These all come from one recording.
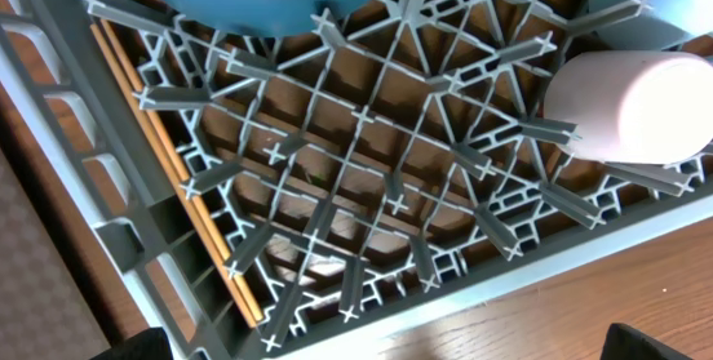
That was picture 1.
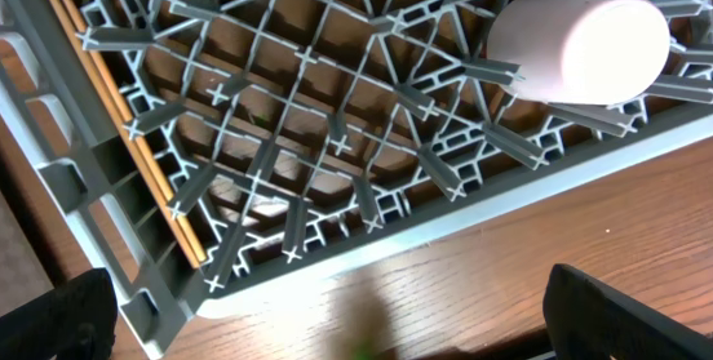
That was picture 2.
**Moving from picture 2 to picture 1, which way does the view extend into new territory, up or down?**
Up

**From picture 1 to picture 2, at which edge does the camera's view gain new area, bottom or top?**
Bottom

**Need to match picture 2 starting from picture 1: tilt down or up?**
Down

